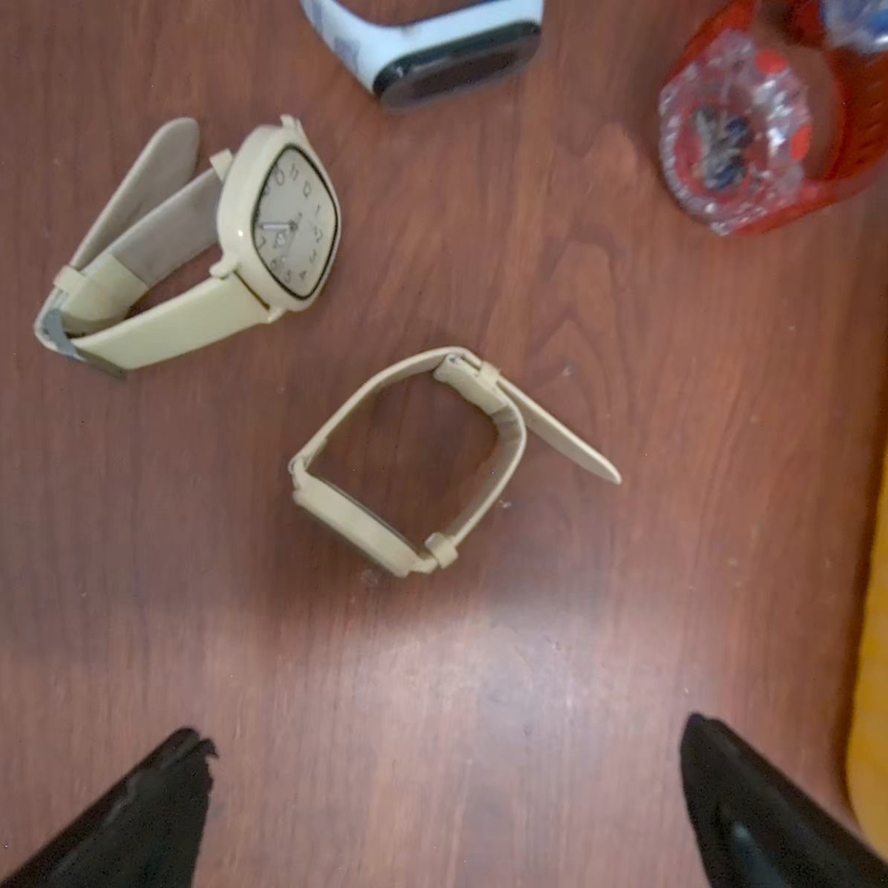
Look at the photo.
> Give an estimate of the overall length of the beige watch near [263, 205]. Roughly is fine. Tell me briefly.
68 mm, roughly.
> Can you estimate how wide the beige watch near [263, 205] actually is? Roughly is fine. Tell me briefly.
I'd put it at 47 mm.
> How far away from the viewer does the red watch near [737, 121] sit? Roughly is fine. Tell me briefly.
121 mm or so.
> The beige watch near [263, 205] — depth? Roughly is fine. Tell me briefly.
Depth: 107 mm.
